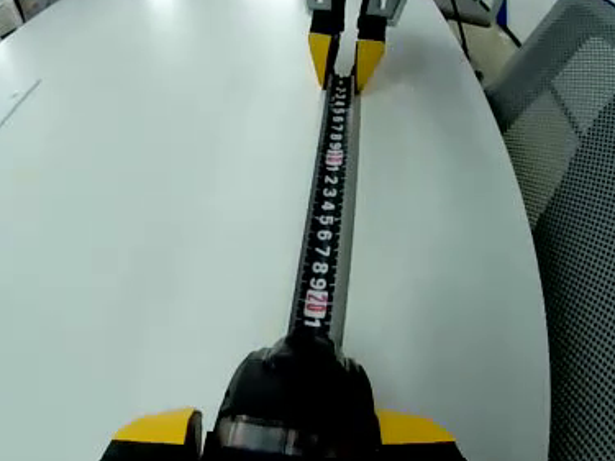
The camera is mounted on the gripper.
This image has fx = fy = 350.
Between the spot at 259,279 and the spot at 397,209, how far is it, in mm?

98

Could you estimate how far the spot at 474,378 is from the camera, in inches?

6

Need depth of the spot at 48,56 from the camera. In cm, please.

44

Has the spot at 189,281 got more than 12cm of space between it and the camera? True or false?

True.

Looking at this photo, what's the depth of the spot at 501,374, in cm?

16

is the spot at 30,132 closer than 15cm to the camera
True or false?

False.

